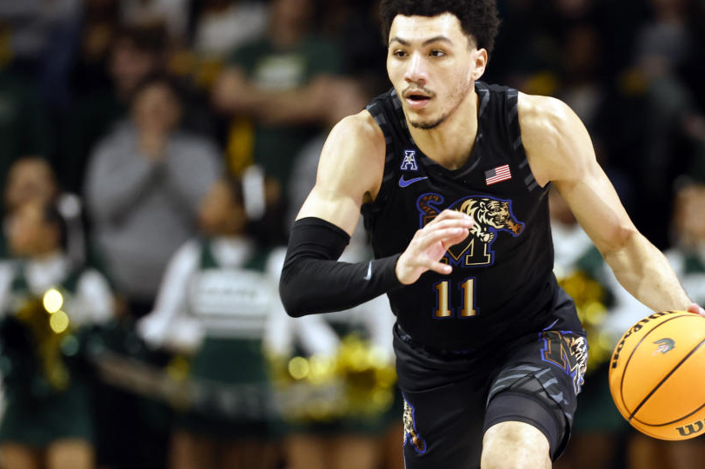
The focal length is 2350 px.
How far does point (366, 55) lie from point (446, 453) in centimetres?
897

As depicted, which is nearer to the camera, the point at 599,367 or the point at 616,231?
the point at 616,231

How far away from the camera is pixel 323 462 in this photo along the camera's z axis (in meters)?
14.8

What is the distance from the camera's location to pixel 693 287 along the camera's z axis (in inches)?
597

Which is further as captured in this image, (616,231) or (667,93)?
(667,93)

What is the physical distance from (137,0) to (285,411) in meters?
5.84

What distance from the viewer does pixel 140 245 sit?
1687cm

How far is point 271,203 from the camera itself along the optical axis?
50.8 ft

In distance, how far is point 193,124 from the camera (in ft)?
59.4

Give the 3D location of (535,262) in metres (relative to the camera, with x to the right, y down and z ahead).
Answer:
(0.68, 0.10, 8.68)

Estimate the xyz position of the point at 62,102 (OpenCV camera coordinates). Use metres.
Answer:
(-2.35, -1.07, 19.01)

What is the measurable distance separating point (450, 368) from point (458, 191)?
2.54 ft

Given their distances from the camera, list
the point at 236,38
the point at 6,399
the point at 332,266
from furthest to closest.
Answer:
1. the point at 236,38
2. the point at 6,399
3. the point at 332,266

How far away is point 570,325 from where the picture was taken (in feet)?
28.8

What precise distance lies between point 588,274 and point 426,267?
801cm

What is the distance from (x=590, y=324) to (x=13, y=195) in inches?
165

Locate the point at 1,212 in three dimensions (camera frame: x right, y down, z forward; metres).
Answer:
(-2.65, -0.17, 17.70)

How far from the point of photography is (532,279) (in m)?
8.65

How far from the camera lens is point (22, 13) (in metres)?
20.1

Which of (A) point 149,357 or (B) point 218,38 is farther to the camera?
(B) point 218,38

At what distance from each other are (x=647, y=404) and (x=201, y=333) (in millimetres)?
7545

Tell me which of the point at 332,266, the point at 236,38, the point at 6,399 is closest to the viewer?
the point at 332,266

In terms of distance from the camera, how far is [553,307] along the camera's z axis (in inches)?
347
